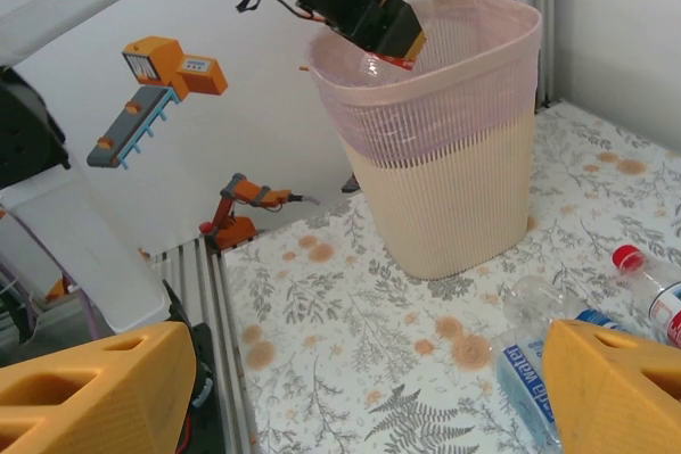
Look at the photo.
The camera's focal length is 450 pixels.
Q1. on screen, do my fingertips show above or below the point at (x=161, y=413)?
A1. above

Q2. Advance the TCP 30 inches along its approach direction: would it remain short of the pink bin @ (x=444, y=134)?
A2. nope

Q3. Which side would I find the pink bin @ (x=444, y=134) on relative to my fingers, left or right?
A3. right

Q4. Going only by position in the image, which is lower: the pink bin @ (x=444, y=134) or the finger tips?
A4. the finger tips

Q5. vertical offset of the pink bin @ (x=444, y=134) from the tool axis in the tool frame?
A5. down by 3.4 inches

